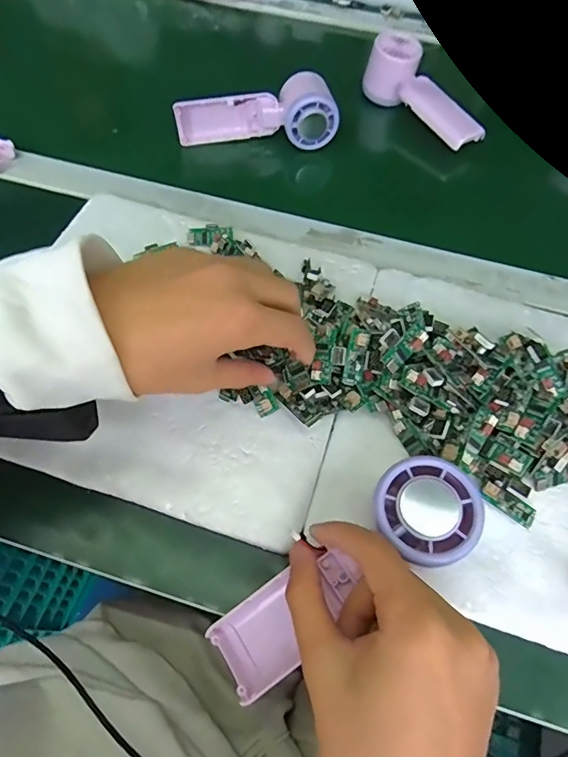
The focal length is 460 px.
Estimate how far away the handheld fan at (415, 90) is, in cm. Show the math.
Opposite edges: (375, 39), (458, 151)
True size ≈ 15.6 cm
Size in pixels = √((458 - 375)² + (151 - 39)²) = 139 px
Depth = focal length × true size / size in pixels = 460 × 15.6 / 139 = 51.6 cm
